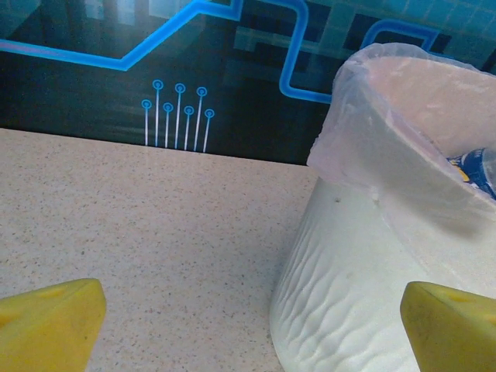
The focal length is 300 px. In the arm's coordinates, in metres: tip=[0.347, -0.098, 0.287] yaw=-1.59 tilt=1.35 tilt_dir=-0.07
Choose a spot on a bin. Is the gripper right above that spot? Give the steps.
Bin: pixel (393, 218)
Going straight down, the gripper lands: below the image
Gap right in the image ≈ 0.082 m
Gap up in the image ≈ 0.065 m
Image right, in the arm's axes = (cos(yaw), sin(yaw)) = (cos(-1.59), sin(-1.59)) = (-0.019, -1.000)
Image up, in the arm's axes = (-sin(yaw), cos(yaw)) = (1.000, -0.019)
Move = gap right × image right + gap up × image up = 0.082 × (-0.019, -1.000) + 0.065 × (1.000, -0.019) = (0.063, -0.083) m
New position = tip + move = (0.347, -0.098) + (0.063, -0.083) = (0.410, -0.181) m
Distance to move = √(0.063² + (-0.083)²) = 0.104 m
Lined up (within 0.02 m)? 0.104 ≥ 0.02, so no
